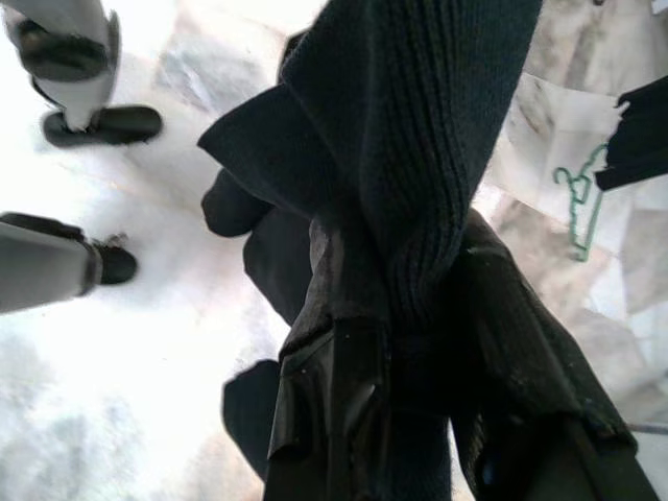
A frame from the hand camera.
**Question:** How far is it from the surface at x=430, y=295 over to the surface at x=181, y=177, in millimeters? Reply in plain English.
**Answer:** Going straight from the surface at x=430, y=295 to the surface at x=181, y=177 covers 763 millimeters.

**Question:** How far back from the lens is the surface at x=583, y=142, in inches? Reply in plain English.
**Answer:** From the viewpoint of this photo, the surface at x=583, y=142 is 41 inches away.

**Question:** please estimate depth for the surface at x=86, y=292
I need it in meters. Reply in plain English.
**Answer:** The camera sees the surface at x=86, y=292 at a depth of 0.43 meters.

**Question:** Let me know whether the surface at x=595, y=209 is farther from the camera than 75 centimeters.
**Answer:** Yes.

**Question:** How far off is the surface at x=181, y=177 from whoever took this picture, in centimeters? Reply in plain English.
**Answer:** Measured from the camera, the surface at x=181, y=177 is 76 centimeters away.

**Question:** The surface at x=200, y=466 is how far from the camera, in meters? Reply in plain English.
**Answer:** The distance from the camera to the surface at x=200, y=466 is 0.76 meters.

